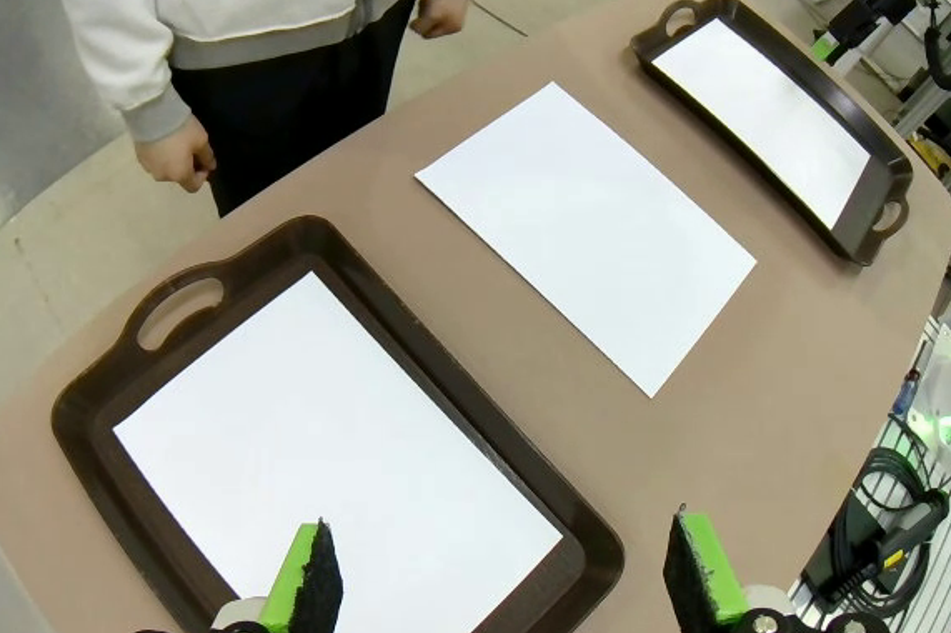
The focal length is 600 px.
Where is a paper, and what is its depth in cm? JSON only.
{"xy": [575, 209], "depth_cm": 56.6}
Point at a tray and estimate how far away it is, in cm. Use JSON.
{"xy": [542, 612], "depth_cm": 42.8}
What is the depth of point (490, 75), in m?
0.610
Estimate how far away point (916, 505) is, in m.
0.666
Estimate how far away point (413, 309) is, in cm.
49.8
